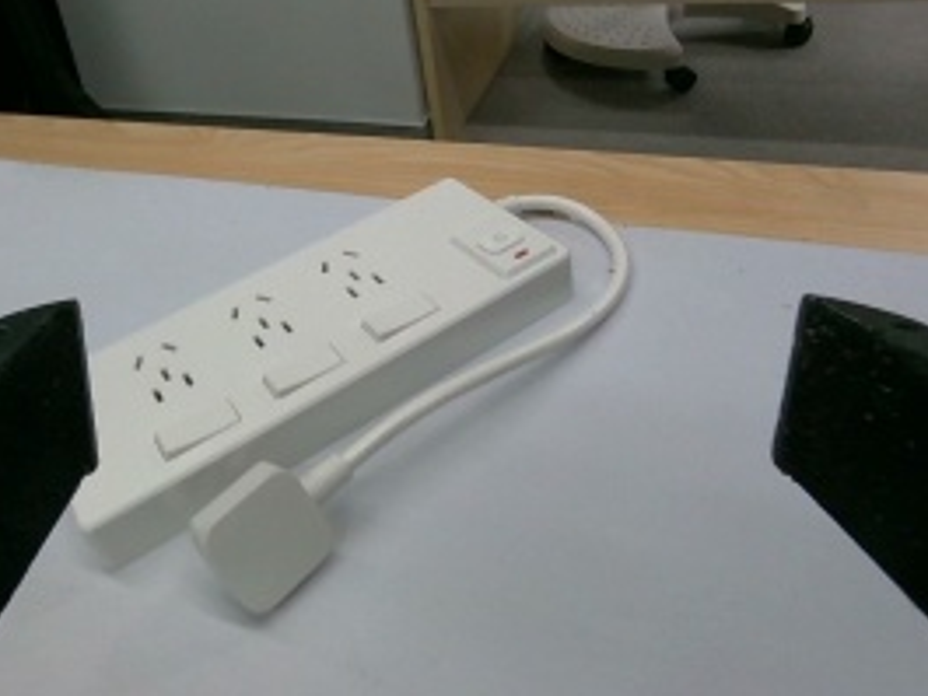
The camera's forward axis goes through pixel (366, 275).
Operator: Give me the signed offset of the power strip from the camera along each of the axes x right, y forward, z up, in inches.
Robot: (-1.1, 11.6, -1.2)
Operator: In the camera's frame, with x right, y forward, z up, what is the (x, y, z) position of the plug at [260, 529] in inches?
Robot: (-1.3, 9.2, -3.1)
